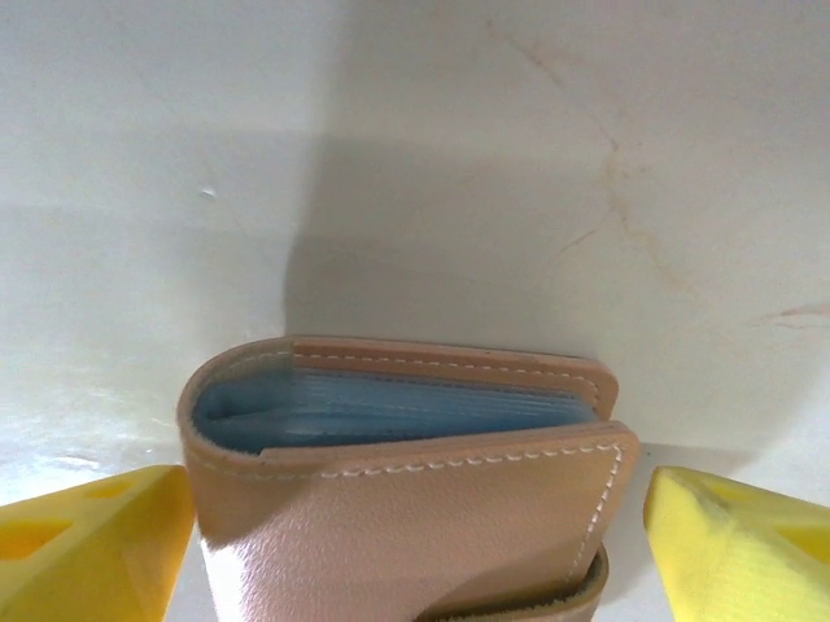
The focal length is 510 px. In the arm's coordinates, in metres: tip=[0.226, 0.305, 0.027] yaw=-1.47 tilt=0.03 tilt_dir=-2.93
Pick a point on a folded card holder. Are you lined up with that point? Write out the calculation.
Folded card holder: at (389, 441)
Going straight down, the gripper lands at: (419, 493)
Error right in the picture: about -0.005 m
Error up in the picture: about 0.018 m
Picture right, in the arm's axes = (cos(yaw), sin(yaw)) = (cos(-1.47), sin(-1.47)) = (0.101, -0.995)
Picture up, in the arm's axes = (-sin(yaw), cos(yaw)) = (0.995, 0.101)
Move = error right * picture right + error up * picture up = -0.005 * (0.101, -0.995) + 0.018 * (0.995, 0.101) = (0.017, 0.007) m
New position = tip + move = (0.226, 0.305) + (0.017, 0.007) = (0.243, 0.312) m
Distance to move = sqrt(0.017^2 + 0.007^2) = 0.018 m
Lined up (within 0.02 m)? 0.018 < 0.02, so yes
